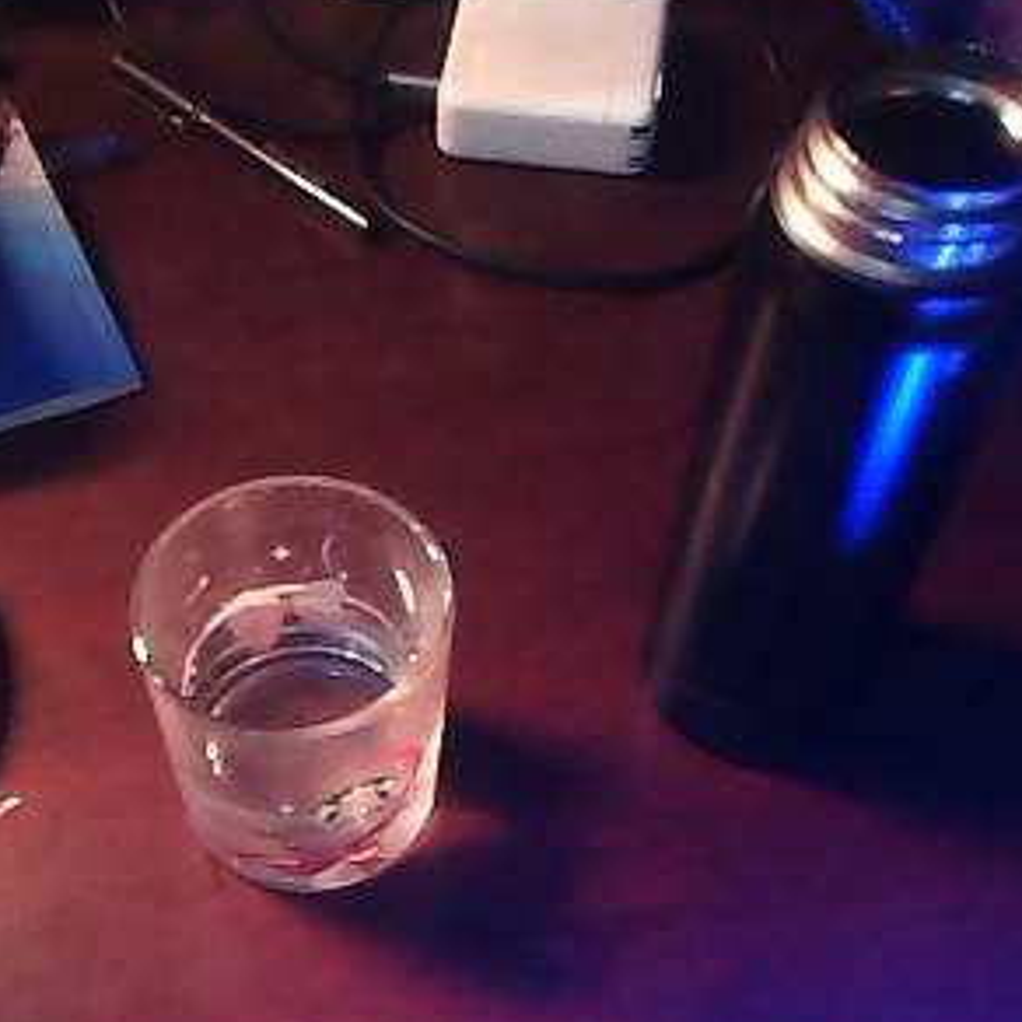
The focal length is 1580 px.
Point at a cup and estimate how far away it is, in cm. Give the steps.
Position in the image: (295, 596)
Endpoints: (269, 882), (303, 477)
Span in pixels = √((303 − 269)² + (882 − 477)²) = 406 px
True span ≈ 11.0 cm
Distance = focal length × true span / span in pixels = 1580 × 11.0 / 406 = 42.8 cm
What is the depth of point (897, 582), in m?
0.397
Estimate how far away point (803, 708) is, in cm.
43.9
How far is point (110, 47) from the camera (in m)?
0.625
